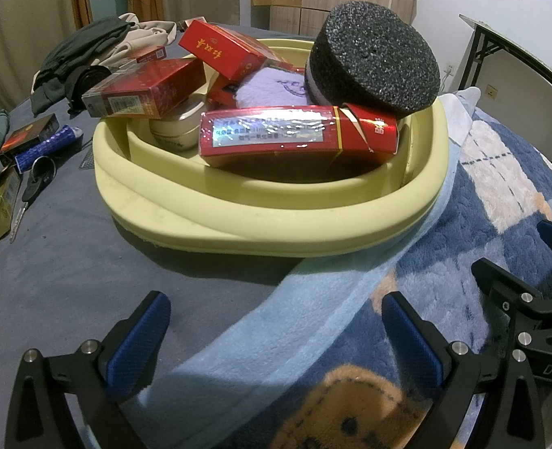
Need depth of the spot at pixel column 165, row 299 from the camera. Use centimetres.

9.8

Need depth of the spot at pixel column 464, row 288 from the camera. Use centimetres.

10.6

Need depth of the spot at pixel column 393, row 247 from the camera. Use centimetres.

10.9

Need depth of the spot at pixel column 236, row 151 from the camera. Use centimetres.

9.6

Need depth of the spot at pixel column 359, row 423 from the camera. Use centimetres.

7.5

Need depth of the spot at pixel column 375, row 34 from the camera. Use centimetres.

8.2

